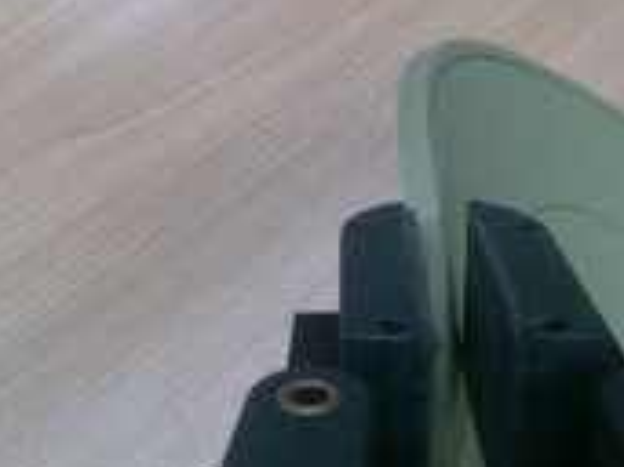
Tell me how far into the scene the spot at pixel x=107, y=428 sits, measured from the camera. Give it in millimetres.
~186 mm
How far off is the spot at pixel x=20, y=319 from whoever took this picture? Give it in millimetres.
~197 mm
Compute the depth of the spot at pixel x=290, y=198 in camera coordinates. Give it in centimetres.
~21.7 cm
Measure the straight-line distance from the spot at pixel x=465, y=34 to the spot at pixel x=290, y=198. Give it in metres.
~0.082 m
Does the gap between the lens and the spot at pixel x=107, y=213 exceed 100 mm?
yep
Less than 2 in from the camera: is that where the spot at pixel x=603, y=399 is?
nope
